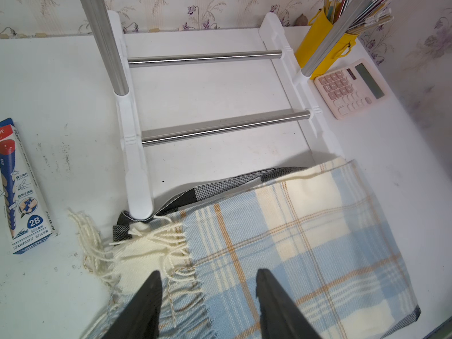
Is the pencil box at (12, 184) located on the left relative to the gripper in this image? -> Yep
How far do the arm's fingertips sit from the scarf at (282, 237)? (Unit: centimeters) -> 25.2 centimeters
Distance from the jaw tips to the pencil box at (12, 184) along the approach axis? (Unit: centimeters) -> 17.2 centimeters
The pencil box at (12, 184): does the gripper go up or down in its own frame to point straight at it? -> Down
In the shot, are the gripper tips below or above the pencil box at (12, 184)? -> Below
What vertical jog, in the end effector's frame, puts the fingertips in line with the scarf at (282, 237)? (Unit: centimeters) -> Down by 14.7 centimeters
